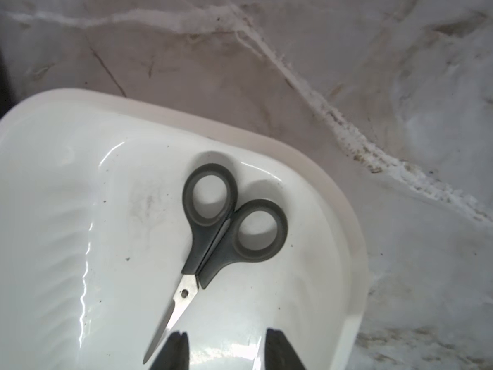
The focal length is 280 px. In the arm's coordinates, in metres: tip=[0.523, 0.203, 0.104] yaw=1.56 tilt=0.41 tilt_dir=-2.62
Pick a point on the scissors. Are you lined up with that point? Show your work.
Scissors: pixel (218, 248)
Going straight down, the gripper lands at: (255, 264)
Error right in the image ≈ -0.022 m
Error up in the image ≈ 0.008 m
Image right, in the arm's axes = (cos(yaw), sin(yaw)) = (cos(1.56), sin(1.56)) = (0.011, 1.000)
Image up, in the arm's axes = (-sin(yaw), cos(yaw)) = (-1.000, 0.011)
Move = error right × image right + error up × image up = -0.022 × (0.011, 1.000) + 0.008 × (-1.000, 0.011) = (-0.008, -0.022) m
New position = tip + move = (0.523, 0.203) + (-0.008, -0.022) = (0.515, 0.181) m
Distance to move = √((-0.008)² + (-0.022)²) = 0.023 m
Lined up (within 0.02 m)? 0.023 ≥ 0.02, so no
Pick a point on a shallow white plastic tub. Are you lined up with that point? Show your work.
Shallow white plastic tub: pixel (80, 232)
Going straight down, the gripper lands at: (255, 264)
Error right in the image ≈ -0.115 m
Error up in the image ≈ 0.012 m
Image right, in the arm's axes = (cos(yaw), sin(yaw)) = (cos(1.56), sin(1.56)) = (0.011, 1.000)
Image up, in the arm's axes = (-sin(yaw), cos(yaw)) = (-1.000, 0.011)
Move = error right × image right + error up × image up = -0.115 × (0.011, 1.000) + 0.012 × (-1.000, 0.011) = (-0.013, -0.115) m
New position = tip + move = (0.523, 0.203) + (-0.013, -0.115) = (0.510, 0.088) m
Distance to move = √((-0.013)² + (-0.115)²) = 0.116 m
Lined up (within 0.02 m)? 0.116 ≥ 0.02, so no
